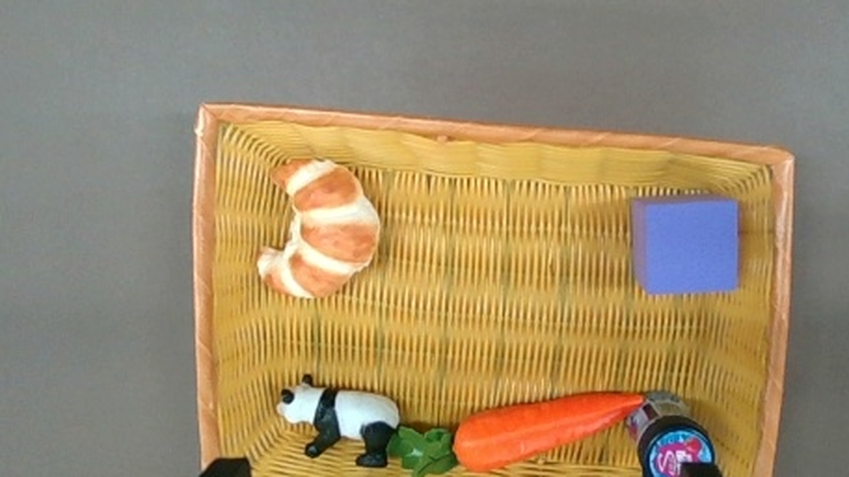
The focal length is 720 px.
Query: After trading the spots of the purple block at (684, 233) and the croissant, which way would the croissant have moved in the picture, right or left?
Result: Right
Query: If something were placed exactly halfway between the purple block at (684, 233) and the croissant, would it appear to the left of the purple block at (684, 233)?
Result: Yes
